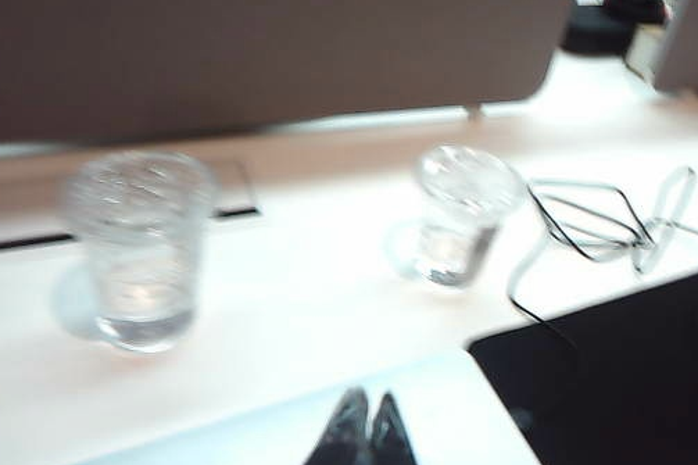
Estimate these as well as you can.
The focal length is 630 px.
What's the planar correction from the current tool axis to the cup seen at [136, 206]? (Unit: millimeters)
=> It's 186 mm left and 144 mm down in the gripper's frame.
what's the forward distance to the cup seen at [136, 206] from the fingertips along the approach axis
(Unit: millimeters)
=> Something like 279 mm.
